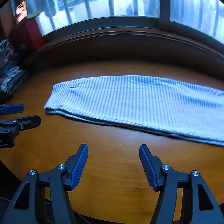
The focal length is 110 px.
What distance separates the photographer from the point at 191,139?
150mm

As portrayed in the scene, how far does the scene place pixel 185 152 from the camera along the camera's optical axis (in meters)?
0.14

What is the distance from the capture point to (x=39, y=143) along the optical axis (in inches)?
7.28

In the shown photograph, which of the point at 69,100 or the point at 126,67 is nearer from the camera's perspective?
the point at 69,100

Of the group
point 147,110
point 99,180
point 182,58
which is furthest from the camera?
point 182,58

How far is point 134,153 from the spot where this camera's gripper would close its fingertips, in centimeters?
5.1

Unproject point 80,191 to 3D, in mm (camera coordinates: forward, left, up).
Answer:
(126, 49, -124)

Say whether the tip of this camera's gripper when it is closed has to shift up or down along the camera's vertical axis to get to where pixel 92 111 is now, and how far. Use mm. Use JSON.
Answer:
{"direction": "up", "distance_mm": 42}

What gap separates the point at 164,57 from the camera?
338 mm

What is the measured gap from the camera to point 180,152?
0.468 ft

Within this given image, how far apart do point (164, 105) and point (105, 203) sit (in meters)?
0.21

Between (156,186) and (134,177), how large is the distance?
85 mm

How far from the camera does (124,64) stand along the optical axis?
1.121ft

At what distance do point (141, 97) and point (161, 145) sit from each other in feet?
0.34

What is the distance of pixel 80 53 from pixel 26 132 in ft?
1.16

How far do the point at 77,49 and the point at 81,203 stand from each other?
0.48 metres

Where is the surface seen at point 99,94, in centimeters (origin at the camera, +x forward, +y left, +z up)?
(22.8, 2.8, 3.7)

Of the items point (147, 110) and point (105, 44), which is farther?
point (105, 44)

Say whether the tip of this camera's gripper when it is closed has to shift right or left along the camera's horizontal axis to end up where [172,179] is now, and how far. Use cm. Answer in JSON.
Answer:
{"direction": "right", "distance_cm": 4.5}

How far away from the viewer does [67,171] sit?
71 mm

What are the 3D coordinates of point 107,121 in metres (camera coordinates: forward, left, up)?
(0.193, 0.007, -0.017)

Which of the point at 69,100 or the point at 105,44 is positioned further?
the point at 105,44

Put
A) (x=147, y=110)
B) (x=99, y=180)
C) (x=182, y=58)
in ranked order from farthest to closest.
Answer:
1. (x=182, y=58)
2. (x=147, y=110)
3. (x=99, y=180)

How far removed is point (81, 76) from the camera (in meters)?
0.32

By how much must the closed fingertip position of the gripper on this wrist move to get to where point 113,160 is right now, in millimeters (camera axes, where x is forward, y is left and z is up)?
(26, -2, -35)

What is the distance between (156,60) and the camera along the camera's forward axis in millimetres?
351

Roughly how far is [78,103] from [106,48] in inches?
10.46
